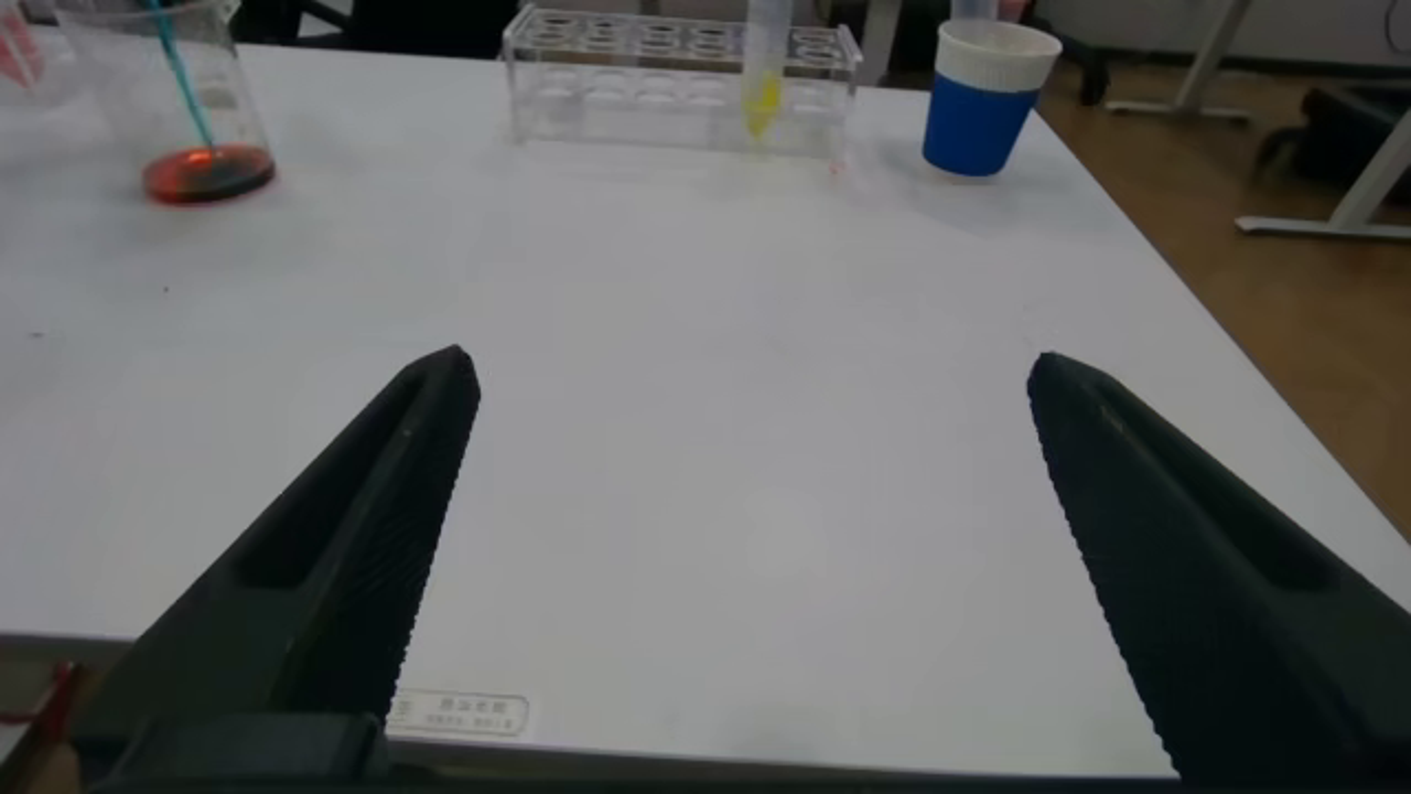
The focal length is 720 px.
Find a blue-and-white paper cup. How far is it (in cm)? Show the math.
Location: (997, 56)
Opposite edges: (933, 91), (1031, 105)
Span in pixels = sqrt((1031 - 933)**2 + (105 - 91)**2) = 99 px
Actual span ~ 6.3 cm
Depth = focal length * actual span / span in pixels = 720 * 6.3 / 99 = 45.8 cm
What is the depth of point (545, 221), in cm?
43.5
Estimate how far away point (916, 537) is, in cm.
27.8
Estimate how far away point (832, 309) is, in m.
0.384
